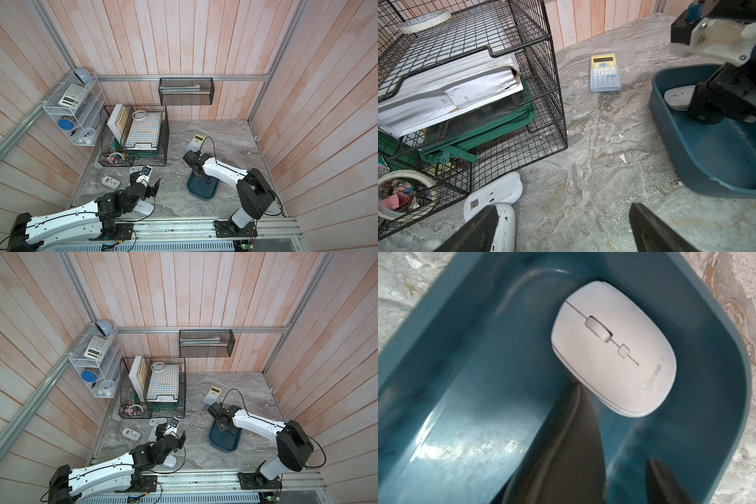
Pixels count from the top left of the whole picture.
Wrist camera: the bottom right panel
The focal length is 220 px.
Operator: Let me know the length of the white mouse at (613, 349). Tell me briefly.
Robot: 9.2 cm.
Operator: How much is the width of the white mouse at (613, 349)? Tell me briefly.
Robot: About 5.9 cm, judging by the image.
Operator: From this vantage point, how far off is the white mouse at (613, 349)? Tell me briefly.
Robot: 13.6 cm from the camera.
